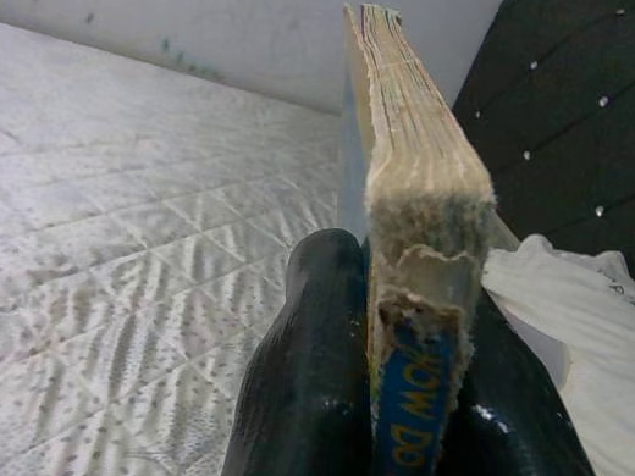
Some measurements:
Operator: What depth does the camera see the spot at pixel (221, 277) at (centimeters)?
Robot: Approx. 70.6 cm
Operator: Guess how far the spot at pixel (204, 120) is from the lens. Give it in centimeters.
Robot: Approx. 112.6 cm
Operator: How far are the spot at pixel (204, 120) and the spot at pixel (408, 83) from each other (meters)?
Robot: Approx. 1.092 m
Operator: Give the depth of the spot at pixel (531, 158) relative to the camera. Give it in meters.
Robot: Approx. 1.123 m
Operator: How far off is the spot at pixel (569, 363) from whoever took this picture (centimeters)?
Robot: Approx. 58.7 cm
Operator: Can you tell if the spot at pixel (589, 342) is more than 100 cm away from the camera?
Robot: No
